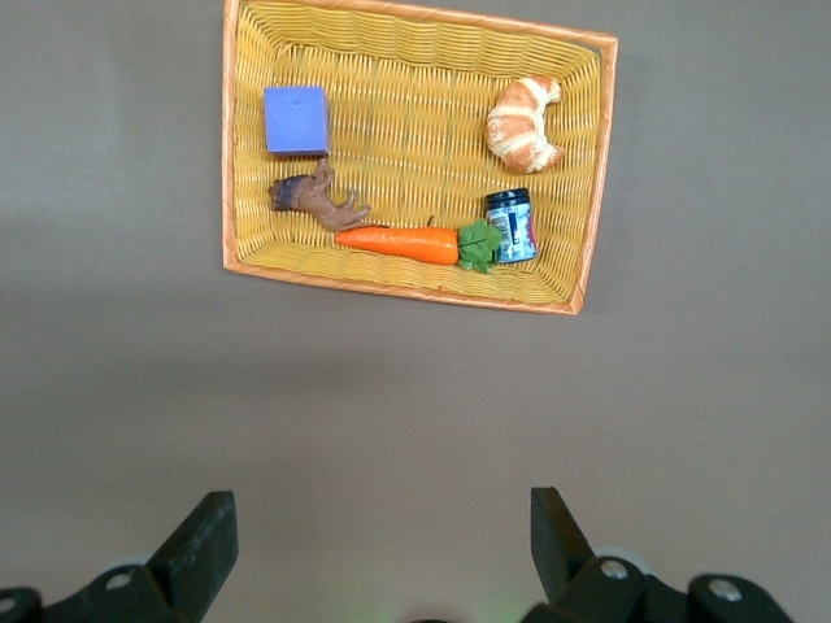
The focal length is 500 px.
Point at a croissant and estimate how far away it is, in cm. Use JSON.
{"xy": [514, 133], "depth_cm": 52.9}
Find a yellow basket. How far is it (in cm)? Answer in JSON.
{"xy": [413, 77], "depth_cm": 56.2}
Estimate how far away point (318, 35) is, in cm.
52.9
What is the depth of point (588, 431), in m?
0.630
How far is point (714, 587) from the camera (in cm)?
9.6
